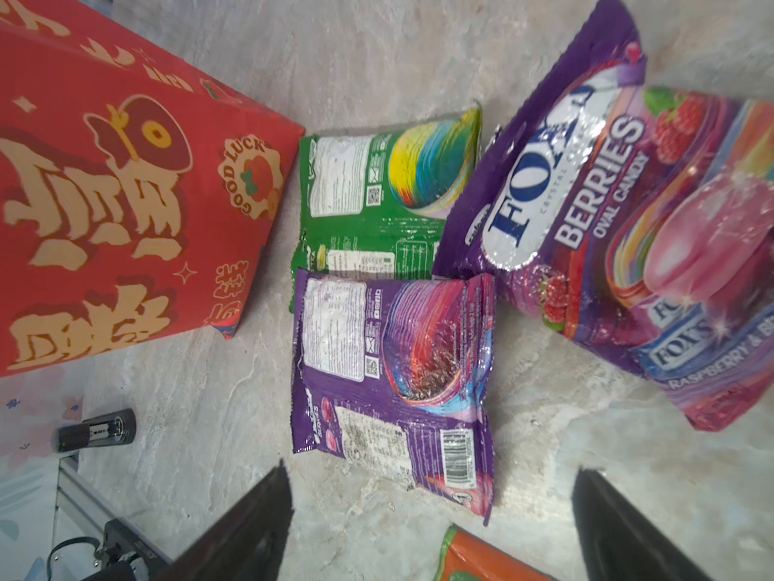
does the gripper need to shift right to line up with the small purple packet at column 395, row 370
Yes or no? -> No.
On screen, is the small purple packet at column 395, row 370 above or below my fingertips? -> Above.
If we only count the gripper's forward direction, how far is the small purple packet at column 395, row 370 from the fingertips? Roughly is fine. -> 4 in.
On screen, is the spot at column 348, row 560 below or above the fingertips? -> Below.
